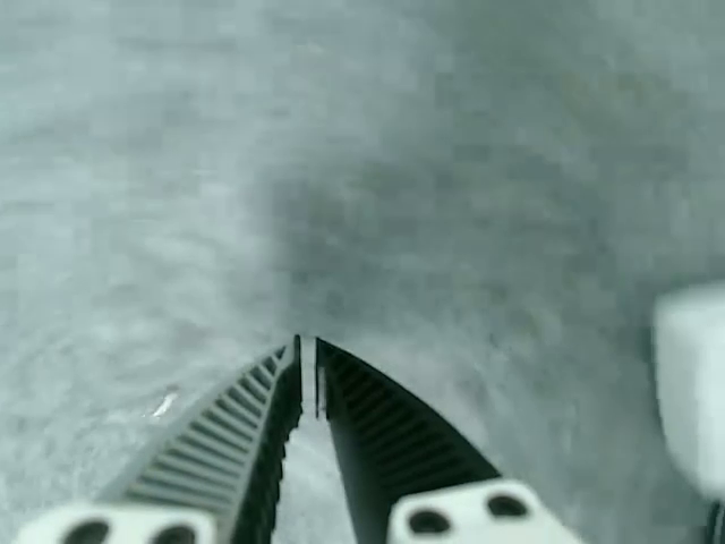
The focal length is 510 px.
(1) I want to know how far the surface at (92, 477) is from the camera. [centimetres]
Solution: 14.6 centimetres.
(2) I want to know how far the surface at (411, 314) is from the camera. [centimetres]
Solution: 12.6 centimetres.
(3) I want to know how far the surface at (210, 510) is from the camera. [centimetres]
Solution: 7.4 centimetres.
(4) I want to know how far the surface at (205, 160) is from the camera. [centimetres]
Solution: 11.5 centimetres.
(5) I want to know how far the surface at (530, 261) is from the camera. [centimetres]
Solution: 12.1 centimetres.
(6) I want to know how far the surface at (650, 371) is from the camera. [centimetres]
Solution: 13.1 centimetres.
(7) Please report the distance between the lens and the surface at (338, 121). [centimetres]
Solution: 11.1 centimetres.
